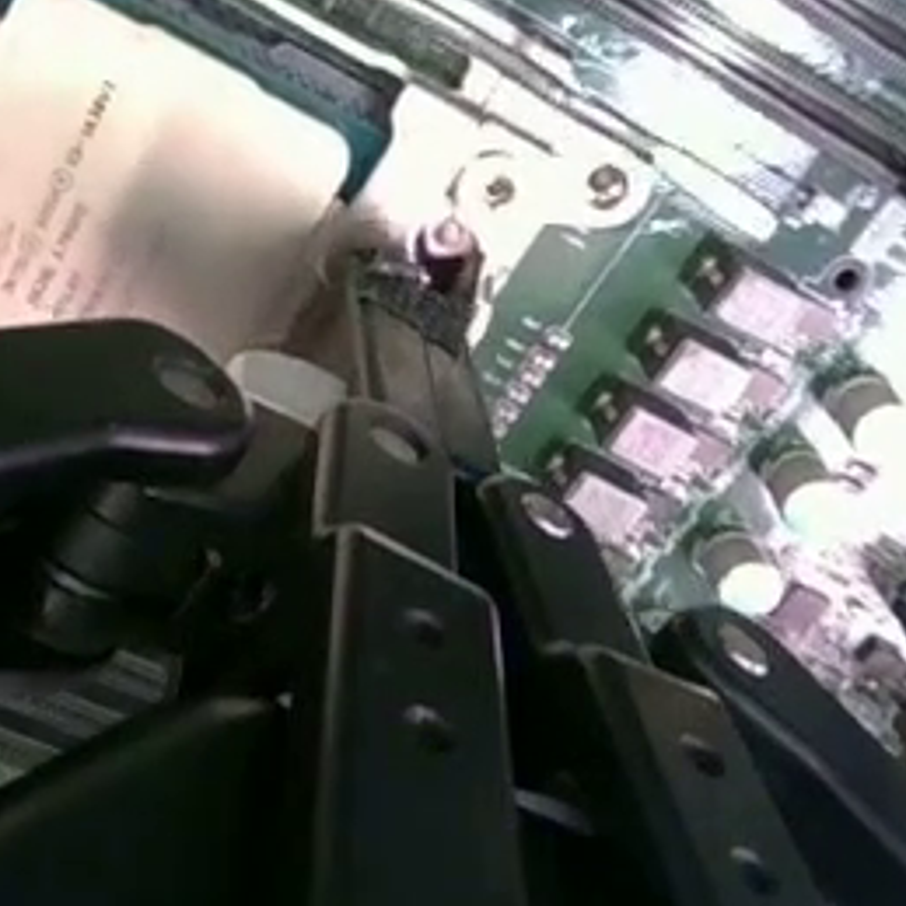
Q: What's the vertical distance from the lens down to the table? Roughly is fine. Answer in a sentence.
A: The camera is at 0.14 m.
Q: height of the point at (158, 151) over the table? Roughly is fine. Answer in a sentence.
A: Its height is 0.00 m.
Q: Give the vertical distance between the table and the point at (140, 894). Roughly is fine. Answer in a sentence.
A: It's 0.09 m up.
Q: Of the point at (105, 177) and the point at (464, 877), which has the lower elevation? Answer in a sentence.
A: It's the point at (105, 177).
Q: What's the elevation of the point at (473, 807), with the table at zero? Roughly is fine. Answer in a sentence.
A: Its height is 0.08 m.
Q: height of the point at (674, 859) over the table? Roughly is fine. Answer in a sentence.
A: Its height is 0.08 m.
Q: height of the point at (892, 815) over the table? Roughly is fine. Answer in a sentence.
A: It's 0.06 m up.
